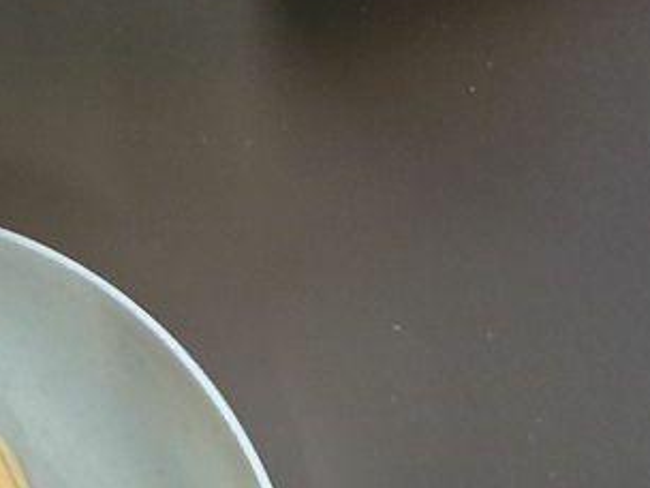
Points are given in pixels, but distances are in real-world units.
The Euclidean distance from pixel x=580, y=3 to pixel x=604, y=20 measures 7 mm.
Relative to the camera, pixel x=499, y=13 sits at a depth of 223 mm.
Pixel x=499, y=13 lies at a distance from pixel x=629, y=281 of about 67 mm.
In this image, the depth of pixel x=604, y=20 is roughly 219 mm.
From the look of it, pixel x=452, y=185 is 224 mm from the camera.
